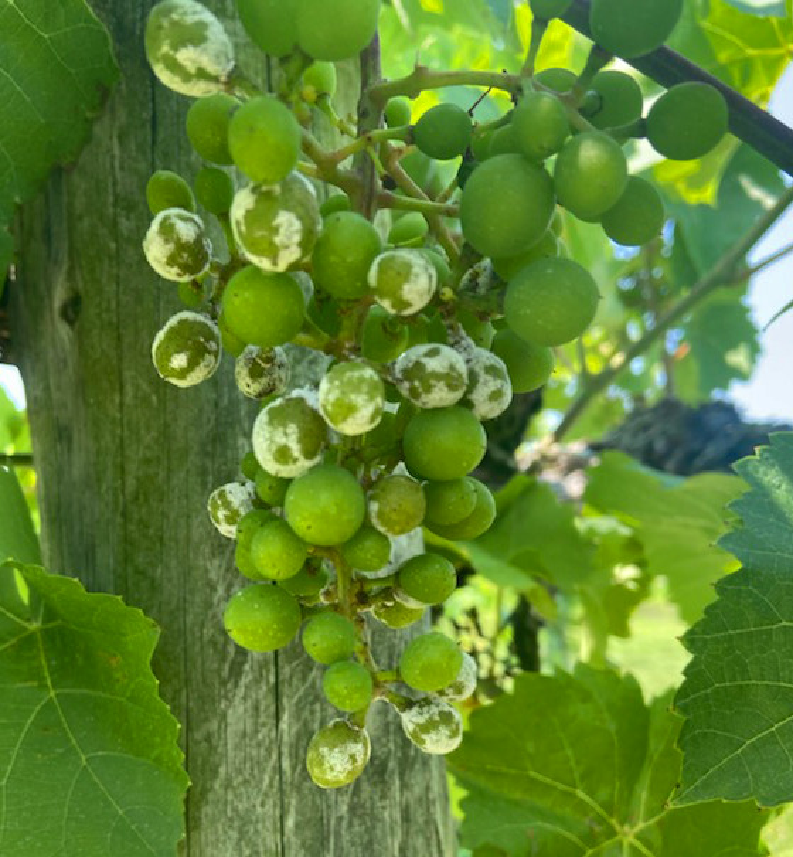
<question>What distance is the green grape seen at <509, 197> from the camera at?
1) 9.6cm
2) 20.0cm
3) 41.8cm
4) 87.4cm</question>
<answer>2</answer>
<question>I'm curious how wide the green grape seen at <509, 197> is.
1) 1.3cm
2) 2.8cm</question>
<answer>1</answer>
